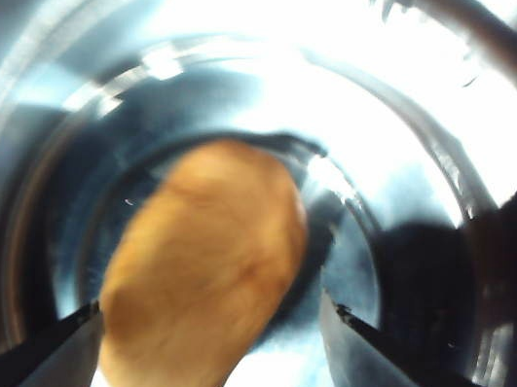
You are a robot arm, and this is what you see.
How much should the hand move up or down, in its own frame, to line up with the orange-brown potato located at <201, 278> in cm? Tell me briefly.
Should be 1.6 cm up.
My fingers vs the orange-brown potato located at <201, 278>: how far apart, left to right in cm? Tell me briefly.
Just about 0.4 cm to the left.
